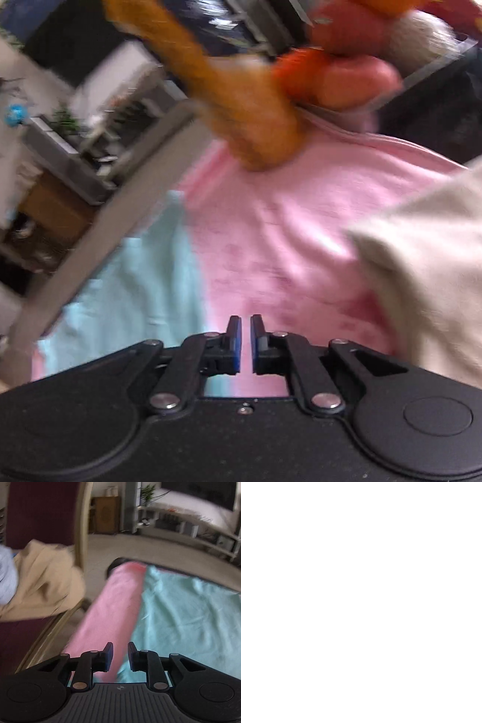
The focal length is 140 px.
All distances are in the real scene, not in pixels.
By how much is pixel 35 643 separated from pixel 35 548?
149 mm

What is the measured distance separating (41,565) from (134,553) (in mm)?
1368

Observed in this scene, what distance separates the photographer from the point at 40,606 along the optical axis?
188 mm

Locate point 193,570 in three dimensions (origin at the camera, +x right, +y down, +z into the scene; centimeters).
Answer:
(75.7, -34.0, 126.7)

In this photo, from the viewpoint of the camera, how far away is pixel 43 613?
0.189m

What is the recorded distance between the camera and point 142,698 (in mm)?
49

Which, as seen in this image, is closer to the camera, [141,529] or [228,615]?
[228,615]

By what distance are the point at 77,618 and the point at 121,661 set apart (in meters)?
0.123

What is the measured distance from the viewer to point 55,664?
0.079 m

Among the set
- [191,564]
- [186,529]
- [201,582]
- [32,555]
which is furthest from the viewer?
[186,529]

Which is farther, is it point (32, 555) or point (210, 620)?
point (210, 620)

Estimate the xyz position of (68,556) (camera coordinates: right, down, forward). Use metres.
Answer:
(-0.097, -0.088, 0.239)

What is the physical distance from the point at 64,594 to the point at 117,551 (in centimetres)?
138.0

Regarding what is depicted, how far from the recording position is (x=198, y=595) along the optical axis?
0.307m

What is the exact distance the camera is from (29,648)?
0.539 ft

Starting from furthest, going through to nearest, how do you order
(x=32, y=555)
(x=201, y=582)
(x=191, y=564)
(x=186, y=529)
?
(x=186, y=529), (x=191, y=564), (x=201, y=582), (x=32, y=555)

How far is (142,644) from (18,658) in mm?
189

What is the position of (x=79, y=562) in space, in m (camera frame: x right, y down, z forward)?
(-0.096, -0.094, 0.303)

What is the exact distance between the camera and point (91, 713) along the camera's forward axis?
4.0 centimetres

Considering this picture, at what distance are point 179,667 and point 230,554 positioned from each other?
2.330 m

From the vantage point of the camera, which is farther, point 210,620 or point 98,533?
point 98,533

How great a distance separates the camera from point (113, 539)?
177.7 cm

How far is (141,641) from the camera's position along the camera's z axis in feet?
0.682
